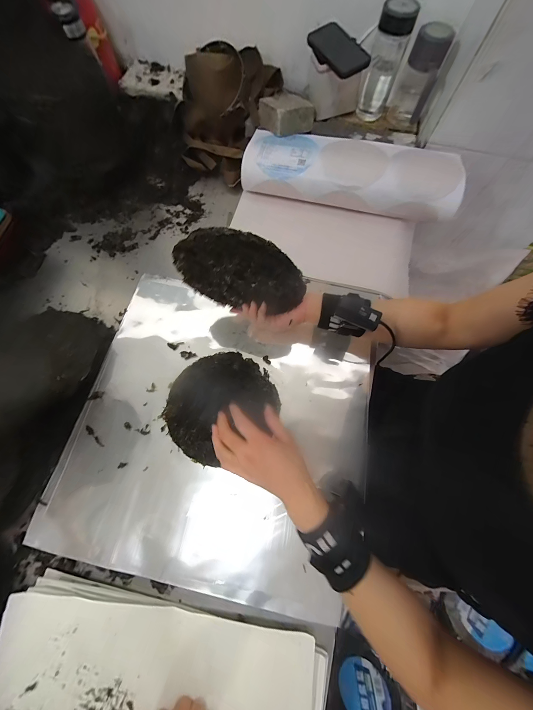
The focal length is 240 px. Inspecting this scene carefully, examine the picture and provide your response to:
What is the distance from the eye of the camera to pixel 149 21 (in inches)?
25.38

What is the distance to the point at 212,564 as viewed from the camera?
0.369m

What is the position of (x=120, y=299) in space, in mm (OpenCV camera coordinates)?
(-321, -123, 539)

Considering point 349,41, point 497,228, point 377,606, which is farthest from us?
point 497,228

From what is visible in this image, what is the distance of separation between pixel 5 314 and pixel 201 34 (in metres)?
0.843

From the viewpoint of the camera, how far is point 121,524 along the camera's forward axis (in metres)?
0.381

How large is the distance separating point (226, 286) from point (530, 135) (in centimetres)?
77.5

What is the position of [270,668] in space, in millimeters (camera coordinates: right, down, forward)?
(5, 432, 338)

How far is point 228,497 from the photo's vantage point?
40.4cm

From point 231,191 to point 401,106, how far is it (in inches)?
20.54

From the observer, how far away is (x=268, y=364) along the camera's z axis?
1.558 ft

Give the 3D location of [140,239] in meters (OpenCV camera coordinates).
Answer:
(-0.301, -0.277, 0.585)

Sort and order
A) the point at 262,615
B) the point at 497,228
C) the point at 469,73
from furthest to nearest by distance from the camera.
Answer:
the point at 497,228 → the point at 469,73 → the point at 262,615

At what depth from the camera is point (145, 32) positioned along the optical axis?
66.6cm

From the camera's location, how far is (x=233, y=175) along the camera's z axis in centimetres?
63.4

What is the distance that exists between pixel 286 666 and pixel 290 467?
0.921 feet

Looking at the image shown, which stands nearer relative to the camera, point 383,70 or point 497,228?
point 383,70

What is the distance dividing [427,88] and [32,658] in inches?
51.55

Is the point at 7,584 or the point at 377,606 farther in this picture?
the point at 7,584

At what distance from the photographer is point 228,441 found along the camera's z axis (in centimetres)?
34.4

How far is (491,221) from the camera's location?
28.66 inches

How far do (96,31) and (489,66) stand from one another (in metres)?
0.931
